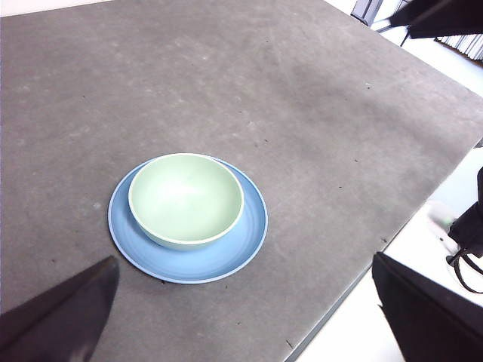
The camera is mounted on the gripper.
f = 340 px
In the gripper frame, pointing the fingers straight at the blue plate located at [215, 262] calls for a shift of 40 mm left and 170 mm down.
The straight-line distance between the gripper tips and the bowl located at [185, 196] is 365 mm.
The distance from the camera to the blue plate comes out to 423 mm.
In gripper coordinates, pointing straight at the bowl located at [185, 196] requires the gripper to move down.
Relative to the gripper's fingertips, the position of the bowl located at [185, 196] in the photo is higher.
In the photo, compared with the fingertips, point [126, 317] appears lower.
